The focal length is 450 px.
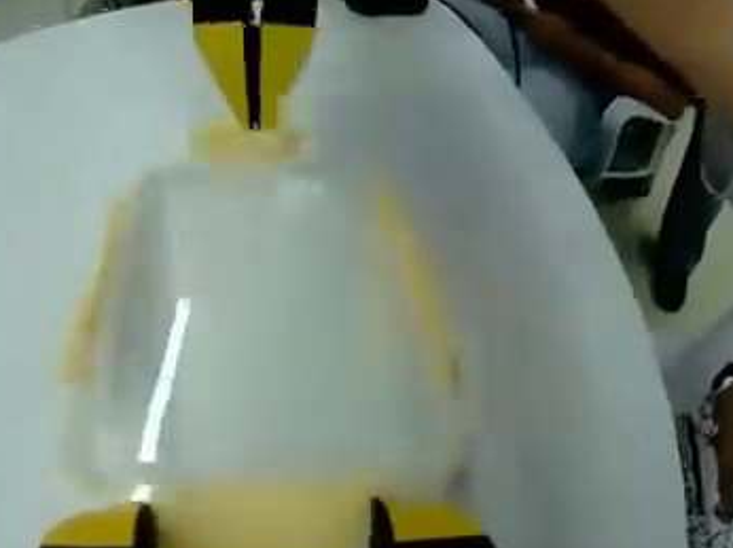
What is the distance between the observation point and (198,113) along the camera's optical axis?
0.934 feet

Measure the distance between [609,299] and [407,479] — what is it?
6.44 inches

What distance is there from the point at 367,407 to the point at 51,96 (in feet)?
1.164

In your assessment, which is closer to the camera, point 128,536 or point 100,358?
point 128,536

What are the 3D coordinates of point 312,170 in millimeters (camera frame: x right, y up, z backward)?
(-31, 63, -264)

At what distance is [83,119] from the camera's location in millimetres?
275

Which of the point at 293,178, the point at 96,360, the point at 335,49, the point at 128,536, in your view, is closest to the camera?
the point at 128,536

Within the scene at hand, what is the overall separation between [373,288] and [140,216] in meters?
0.137

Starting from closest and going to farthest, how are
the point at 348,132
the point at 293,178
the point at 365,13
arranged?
the point at 293,178 < the point at 348,132 < the point at 365,13

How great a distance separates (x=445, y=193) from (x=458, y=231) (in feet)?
0.096

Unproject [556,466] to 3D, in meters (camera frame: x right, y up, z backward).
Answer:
(0.096, -0.087, -0.186)

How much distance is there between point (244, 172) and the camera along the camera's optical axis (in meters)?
0.256

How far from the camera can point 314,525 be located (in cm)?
10.4

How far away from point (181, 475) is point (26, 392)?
0.300 ft

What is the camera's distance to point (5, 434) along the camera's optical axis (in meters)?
0.150

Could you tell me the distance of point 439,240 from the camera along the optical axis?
0.810ft

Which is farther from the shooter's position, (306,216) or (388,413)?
(306,216)

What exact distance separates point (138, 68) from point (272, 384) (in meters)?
0.299

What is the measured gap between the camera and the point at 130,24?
1.205 ft

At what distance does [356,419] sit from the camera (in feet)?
0.610

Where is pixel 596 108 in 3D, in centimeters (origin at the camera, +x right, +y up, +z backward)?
(46.9, 31.6, -75.2)

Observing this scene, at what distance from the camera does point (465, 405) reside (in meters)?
0.197

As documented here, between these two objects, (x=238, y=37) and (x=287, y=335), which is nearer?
(x=238, y=37)
